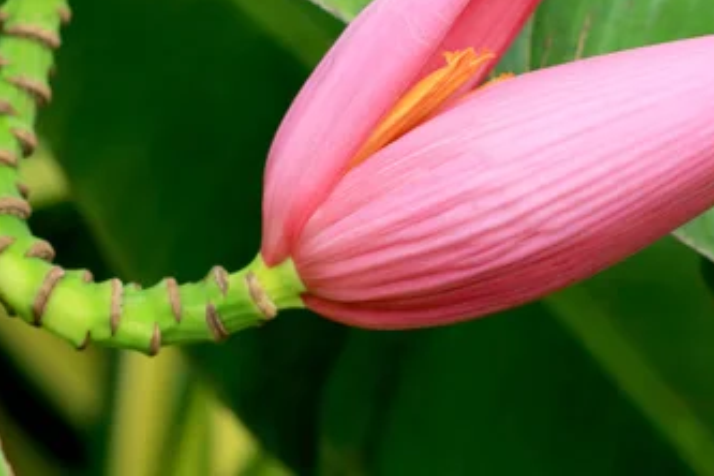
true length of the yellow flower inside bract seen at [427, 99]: 0.04 metres.
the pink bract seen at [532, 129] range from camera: 0.38 metres.
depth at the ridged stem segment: 0.44 metres.
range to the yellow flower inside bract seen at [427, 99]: 0.40 metres.
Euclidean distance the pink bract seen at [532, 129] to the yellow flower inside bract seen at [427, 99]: 0.03 metres.
